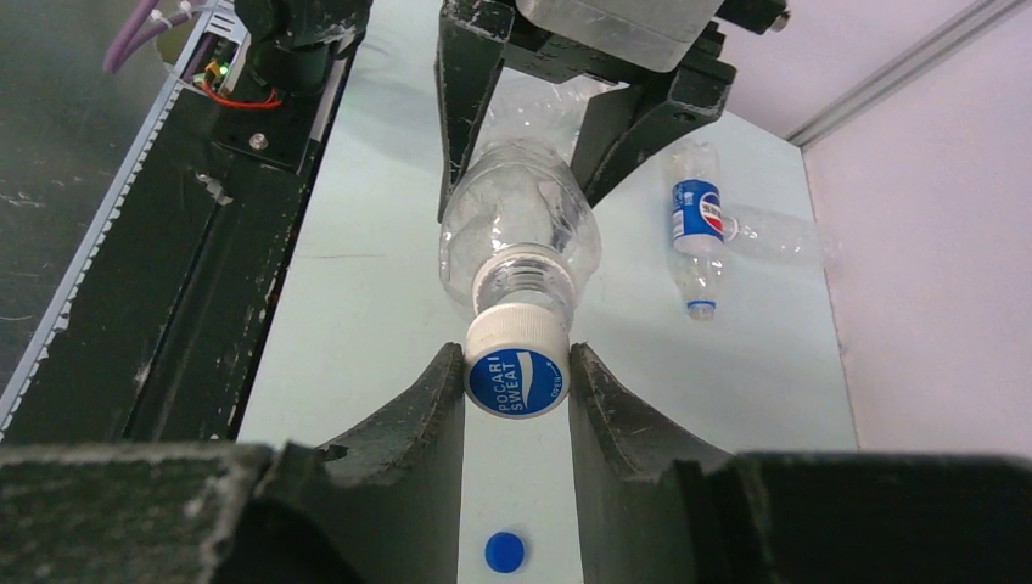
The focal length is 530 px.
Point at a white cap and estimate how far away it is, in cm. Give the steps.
Position in the image: (517, 337)
Endpoints: (517, 303), (517, 417)
Size in the image = 417 − 303 = 114 px
Actual size ≈ 3.1 cm
Distance = focal length × actual size / size in the image = 530 × 3.1 / 114 = 14.4 cm
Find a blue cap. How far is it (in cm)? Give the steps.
Position in the image: (503, 552)
Endpoints: (484, 552), (523, 552)
Size in the image = 523 − 484 = 39 px
Actual size ≈ 3.2 cm
Distance = focal length × actual size / size in the image = 530 × 3.2 / 39 = 43.5 cm
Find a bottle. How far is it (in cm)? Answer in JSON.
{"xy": [521, 242], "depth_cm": 16.5}
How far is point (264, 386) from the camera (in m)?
0.391
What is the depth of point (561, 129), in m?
0.595
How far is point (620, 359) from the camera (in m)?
0.549
